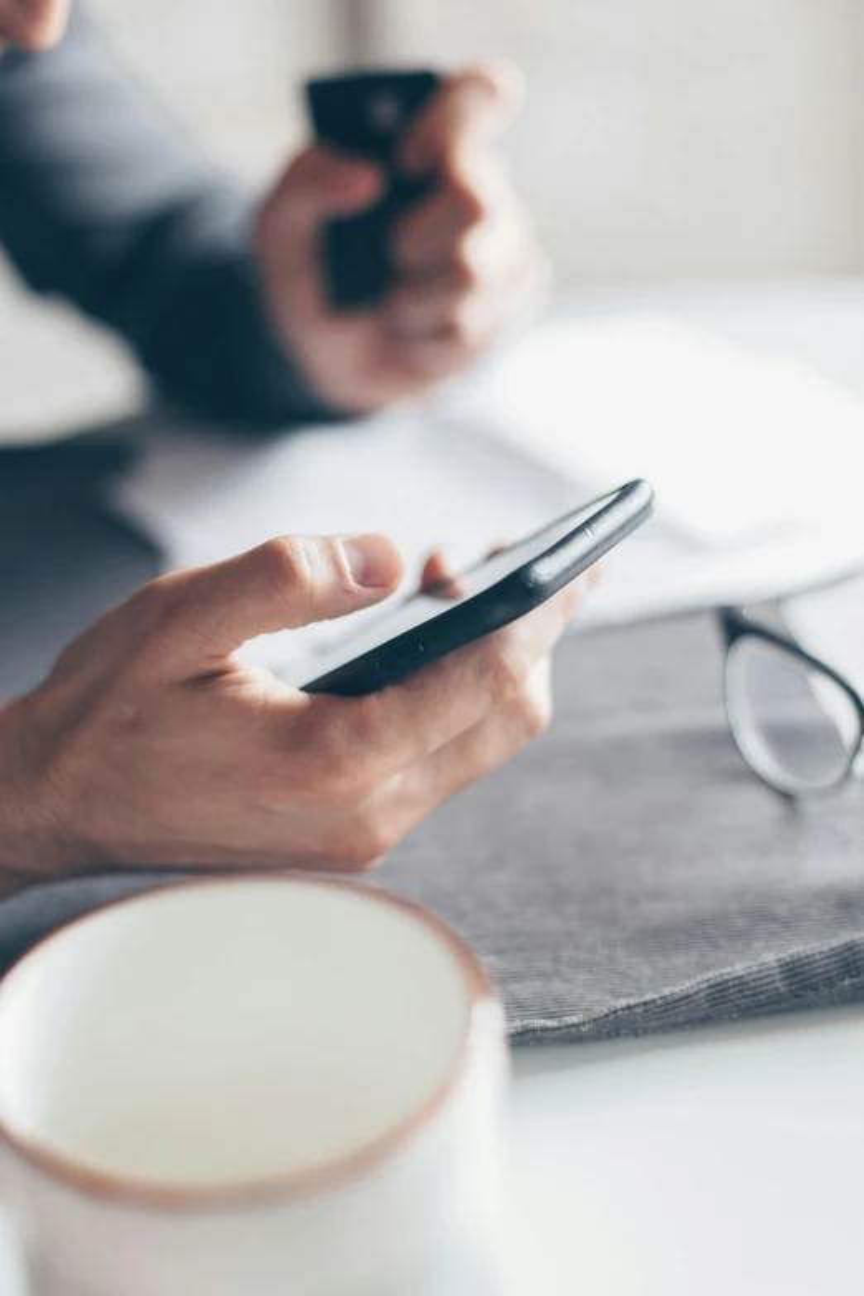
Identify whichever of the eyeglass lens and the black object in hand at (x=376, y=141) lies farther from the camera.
black object in hand
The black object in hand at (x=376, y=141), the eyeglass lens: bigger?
black object in hand
